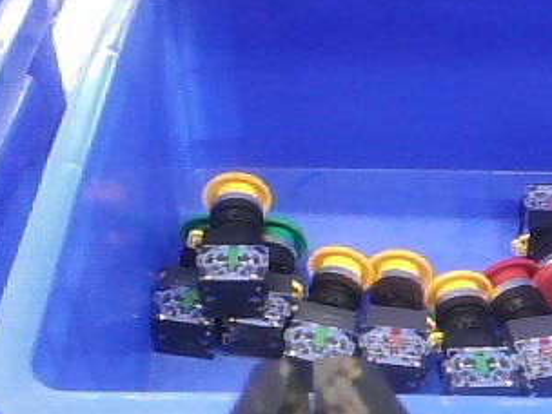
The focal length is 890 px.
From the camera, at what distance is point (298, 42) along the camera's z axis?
0.532m

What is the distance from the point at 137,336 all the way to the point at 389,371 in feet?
0.417

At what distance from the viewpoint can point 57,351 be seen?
31.2 centimetres

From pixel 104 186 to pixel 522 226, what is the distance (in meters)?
0.273

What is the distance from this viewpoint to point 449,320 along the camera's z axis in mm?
470

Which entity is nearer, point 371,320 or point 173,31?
point 371,320

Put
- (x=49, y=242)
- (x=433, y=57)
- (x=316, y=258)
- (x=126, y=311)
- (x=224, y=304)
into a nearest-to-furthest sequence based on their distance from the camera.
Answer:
1. (x=49, y=242)
2. (x=126, y=311)
3. (x=224, y=304)
4. (x=316, y=258)
5. (x=433, y=57)

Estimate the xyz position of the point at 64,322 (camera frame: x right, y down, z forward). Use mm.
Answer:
(-75, 41, 320)

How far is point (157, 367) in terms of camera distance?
0.473 metres

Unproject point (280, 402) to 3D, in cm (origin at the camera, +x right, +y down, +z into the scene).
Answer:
(0.1, 2.2, 10.2)

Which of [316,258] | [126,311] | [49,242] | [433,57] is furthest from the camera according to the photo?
[433,57]

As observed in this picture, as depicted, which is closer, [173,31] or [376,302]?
[376,302]

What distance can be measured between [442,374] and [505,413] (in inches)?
7.64

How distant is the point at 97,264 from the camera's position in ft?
1.207

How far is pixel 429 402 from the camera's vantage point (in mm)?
265

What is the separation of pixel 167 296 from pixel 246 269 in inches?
1.98

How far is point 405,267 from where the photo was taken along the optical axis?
0.491 meters

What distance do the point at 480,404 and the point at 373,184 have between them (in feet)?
1.076

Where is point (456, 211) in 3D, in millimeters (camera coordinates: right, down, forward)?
(115, 3, 562)

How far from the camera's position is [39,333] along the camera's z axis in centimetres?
29.2

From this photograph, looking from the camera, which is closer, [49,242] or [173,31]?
[49,242]

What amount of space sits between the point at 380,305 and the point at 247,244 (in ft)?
0.261

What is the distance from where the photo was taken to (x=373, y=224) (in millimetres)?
555
